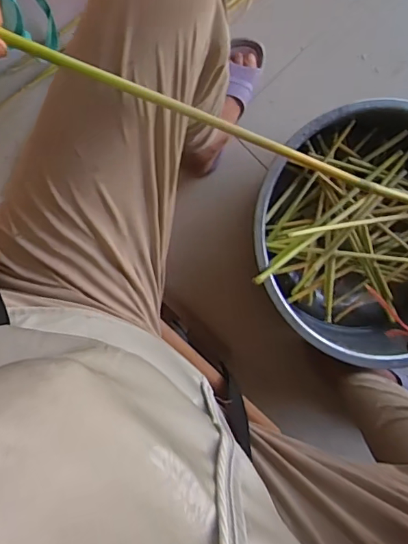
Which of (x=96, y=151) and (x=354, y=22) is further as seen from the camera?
(x=354, y=22)

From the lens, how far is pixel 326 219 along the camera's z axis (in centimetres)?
80.7

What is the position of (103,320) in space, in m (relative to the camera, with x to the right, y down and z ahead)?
(-0.082, 0.035, 0.386)

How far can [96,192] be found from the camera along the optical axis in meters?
0.370

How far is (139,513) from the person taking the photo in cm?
23.0

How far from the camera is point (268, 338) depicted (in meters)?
0.948

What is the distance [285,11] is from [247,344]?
62.6 cm

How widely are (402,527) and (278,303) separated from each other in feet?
1.042

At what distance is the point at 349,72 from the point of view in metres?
0.851

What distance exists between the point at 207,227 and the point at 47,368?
2.409 ft

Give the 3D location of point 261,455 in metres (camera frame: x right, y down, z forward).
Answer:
(0.048, 0.162, 0.491)

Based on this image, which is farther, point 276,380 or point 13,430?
point 276,380

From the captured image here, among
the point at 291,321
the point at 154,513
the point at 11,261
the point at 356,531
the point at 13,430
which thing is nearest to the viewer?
the point at 13,430

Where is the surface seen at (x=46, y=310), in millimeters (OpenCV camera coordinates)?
(-125, 27, 373)

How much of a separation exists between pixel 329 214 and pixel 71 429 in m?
0.654

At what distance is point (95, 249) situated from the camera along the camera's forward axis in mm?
395

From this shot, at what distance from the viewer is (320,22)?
803mm

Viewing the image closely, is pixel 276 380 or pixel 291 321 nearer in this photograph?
pixel 291 321

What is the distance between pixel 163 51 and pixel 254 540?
0.312 metres

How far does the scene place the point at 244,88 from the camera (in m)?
0.743

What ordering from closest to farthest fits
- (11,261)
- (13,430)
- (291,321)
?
1. (13,430)
2. (11,261)
3. (291,321)

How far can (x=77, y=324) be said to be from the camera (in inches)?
14.78

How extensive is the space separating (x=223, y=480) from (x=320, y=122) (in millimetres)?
542
